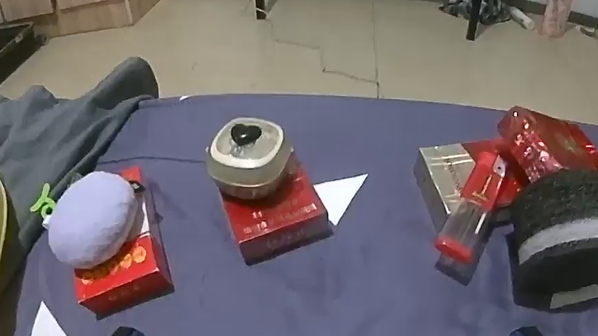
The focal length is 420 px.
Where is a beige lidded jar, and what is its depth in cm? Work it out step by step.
Location: (251, 159)
Edge pixels: (209, 147), (288, 168)
Size in pixels = √((288 - 209)² + (168 - 147)²) = 82 px
Real size ≈ 4.4 cm
Depth = focal length × real size / size in pixels = 420 × 4.4 / 82 = 22.5 cm
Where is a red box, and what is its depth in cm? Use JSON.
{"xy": [124, 276], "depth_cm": 19.0}
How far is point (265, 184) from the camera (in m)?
0.222
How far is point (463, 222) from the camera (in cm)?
22.1
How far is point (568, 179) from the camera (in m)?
0.187
